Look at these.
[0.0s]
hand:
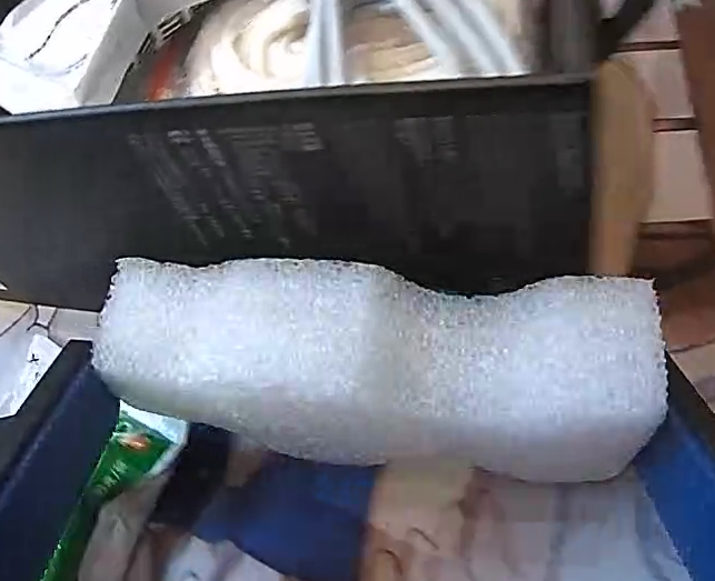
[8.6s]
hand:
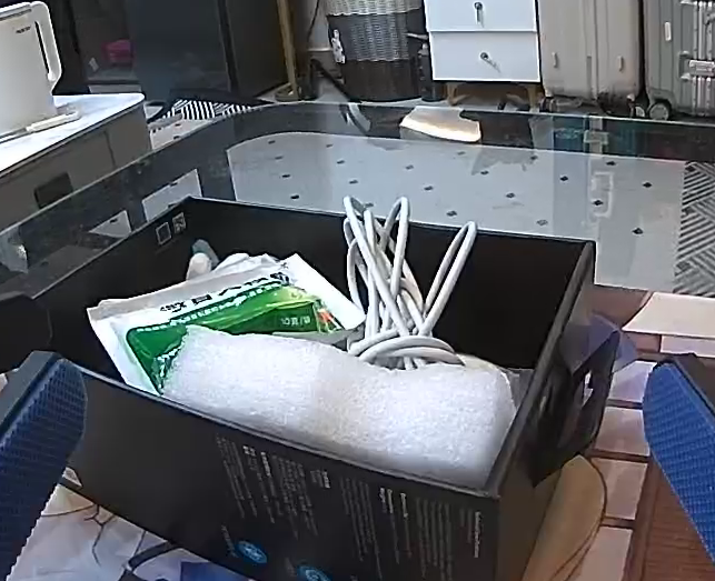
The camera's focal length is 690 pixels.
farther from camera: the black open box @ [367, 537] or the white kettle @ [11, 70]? The white kettle.
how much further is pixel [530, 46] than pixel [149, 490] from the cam Roughly 164.6 centimetres.
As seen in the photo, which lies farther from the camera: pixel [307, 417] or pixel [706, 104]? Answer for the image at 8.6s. Pixel [706, 104].
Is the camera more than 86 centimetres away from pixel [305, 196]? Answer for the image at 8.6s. No.
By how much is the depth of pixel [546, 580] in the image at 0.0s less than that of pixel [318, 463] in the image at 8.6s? 4.0 centimetres.
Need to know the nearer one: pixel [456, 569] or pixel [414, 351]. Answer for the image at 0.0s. Pixel [414, 351].
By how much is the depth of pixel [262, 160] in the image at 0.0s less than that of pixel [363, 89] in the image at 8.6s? 214.8 centimetres.
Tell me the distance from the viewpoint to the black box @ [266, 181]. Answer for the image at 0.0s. Roughly 10.8 centimetres.
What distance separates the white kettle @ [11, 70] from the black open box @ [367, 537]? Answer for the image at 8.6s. Roughly 116.7 centimetres.
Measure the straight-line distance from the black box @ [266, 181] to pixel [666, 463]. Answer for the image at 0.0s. Roughly 7.5 centimetres.
